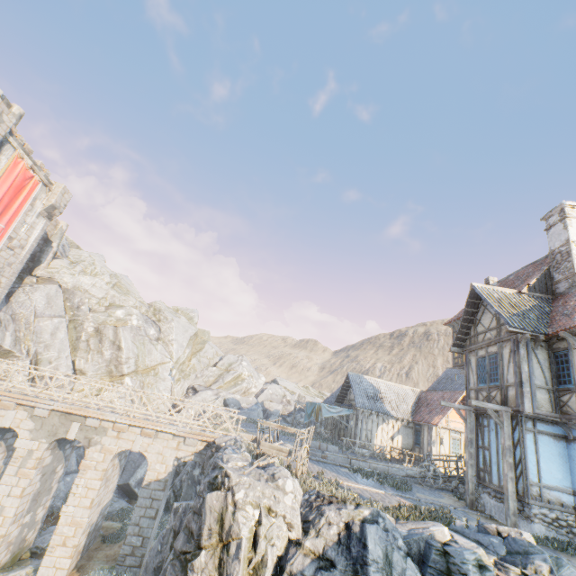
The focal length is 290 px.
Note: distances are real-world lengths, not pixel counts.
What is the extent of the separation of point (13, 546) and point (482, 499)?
70.6ft

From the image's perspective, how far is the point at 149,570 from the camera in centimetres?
1092

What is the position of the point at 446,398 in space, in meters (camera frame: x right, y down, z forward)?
(13.41, 9.31, 24.31)

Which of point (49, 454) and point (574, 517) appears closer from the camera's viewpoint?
point (574, 517)

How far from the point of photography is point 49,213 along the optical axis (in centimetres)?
2286

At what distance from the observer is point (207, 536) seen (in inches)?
299

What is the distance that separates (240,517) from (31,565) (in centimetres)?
1413

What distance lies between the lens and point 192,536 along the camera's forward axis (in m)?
8.45

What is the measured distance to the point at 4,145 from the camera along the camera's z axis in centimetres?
1789

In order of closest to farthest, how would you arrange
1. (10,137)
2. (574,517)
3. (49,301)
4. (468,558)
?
(468,558) < (574,517) < (10,137) < (49,301)

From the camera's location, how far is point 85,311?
30.6 metres

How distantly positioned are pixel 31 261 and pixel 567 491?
38.9m

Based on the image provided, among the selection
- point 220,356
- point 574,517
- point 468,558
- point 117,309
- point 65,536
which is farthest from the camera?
point 220,356

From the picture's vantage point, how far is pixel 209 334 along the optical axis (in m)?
47.8

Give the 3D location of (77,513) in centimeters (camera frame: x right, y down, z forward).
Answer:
(-972, 1043, 1332)

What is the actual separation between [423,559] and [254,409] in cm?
2786

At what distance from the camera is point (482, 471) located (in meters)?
12.7

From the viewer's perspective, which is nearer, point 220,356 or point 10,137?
point 10,137

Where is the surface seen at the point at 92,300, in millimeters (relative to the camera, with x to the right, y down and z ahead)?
(-21623, 1342, 31812)

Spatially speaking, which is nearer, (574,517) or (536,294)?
(574,517)

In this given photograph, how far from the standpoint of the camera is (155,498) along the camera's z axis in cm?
1415

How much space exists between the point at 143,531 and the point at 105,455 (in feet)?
12.9

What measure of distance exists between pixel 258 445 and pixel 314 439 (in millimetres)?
17098
